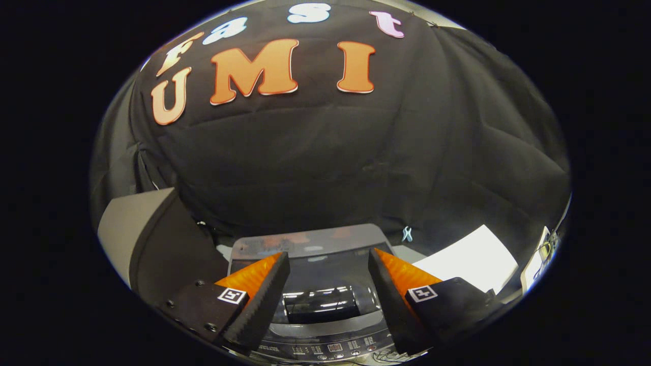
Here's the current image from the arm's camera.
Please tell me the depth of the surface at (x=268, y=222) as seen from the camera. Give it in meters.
0.906 meters from the camera.
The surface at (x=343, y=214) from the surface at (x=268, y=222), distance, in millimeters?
Roughly 453 millimeters.
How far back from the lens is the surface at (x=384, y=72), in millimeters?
559 millimeters.
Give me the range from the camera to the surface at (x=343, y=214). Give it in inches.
Depth: 38.6 inches.
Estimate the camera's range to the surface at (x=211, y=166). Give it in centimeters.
That's 63.7 centimeters.
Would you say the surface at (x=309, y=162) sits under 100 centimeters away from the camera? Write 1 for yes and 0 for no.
1
